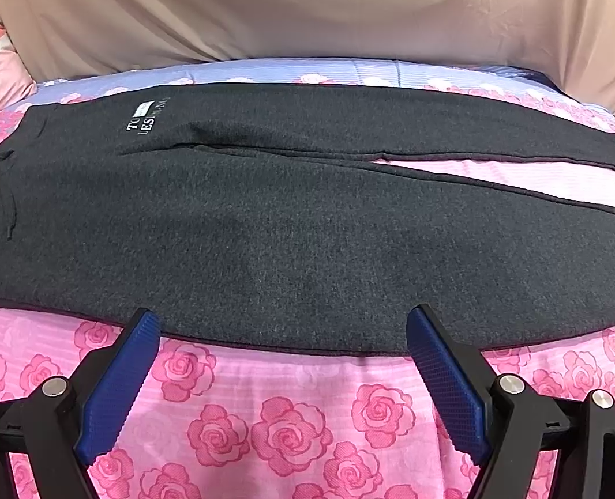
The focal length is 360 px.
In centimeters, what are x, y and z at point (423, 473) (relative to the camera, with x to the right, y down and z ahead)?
(5.7, 11.0, 14.3)

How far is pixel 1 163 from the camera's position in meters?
0.283

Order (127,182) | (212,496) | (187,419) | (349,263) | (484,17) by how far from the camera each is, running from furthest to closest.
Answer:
1. (484,17)
2. (127,182)
3. (349,263)
4. (187,419)
5. (212,496)

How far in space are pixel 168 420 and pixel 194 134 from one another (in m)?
0.240

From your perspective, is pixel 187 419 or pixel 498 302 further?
pixel 498 302

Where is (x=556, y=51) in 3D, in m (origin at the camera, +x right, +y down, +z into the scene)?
(0.451, -0.333, 0.446)

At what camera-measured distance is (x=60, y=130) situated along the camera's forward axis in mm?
346

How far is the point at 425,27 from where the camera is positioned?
44.2 cm

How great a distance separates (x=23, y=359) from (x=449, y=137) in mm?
419

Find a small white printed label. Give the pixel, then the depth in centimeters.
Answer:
[144, 117], 36.3 centimeters

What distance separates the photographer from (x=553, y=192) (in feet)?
1.001

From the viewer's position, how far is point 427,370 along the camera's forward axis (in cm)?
9.9

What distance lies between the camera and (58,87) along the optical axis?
1.581ft

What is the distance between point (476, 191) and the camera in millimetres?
290

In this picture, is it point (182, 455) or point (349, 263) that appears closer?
point (182, 455)

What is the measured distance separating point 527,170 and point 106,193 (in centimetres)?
41.3

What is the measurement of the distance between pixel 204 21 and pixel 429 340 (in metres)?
0.540

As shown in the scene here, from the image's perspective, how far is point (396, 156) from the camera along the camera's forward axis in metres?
0.321
